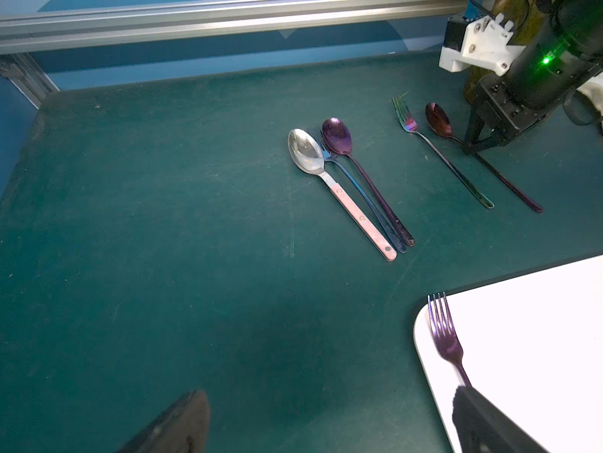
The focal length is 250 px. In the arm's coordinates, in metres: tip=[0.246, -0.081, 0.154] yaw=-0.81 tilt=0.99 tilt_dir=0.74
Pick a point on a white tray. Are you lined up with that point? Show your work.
White tray: at (602, 297)
Going straight down, the gripper lands at: (327, 395)
Offset right in the image ≈ 0.289 m
Offset up in the image ≈ 0.083 m
Image right, in the arm's axes = (cos(yaw), sin(yaw)) = (cos(-0.81), sin(-0.81)) = (0.689, -0.724)
Image up, in the arm's axes = (-sin(yaw), cos(yaw)) = (0.724, 0.689)
Move = offset right · image right + offset up · image up = 0.289 · (0.689, -0.724) + 0.083 · (0.724, 0.689) = (0.259, -0.152) m
New position = tip + move = (0.246, -0.081) + (0.259, -0.152) = (0.505, -0.233) m
Distance to move = √(0.259² + (-0.152)²) = 0.300 m
Lined up (within 0.02 m)? 0.300 ≥ 0.02, so no
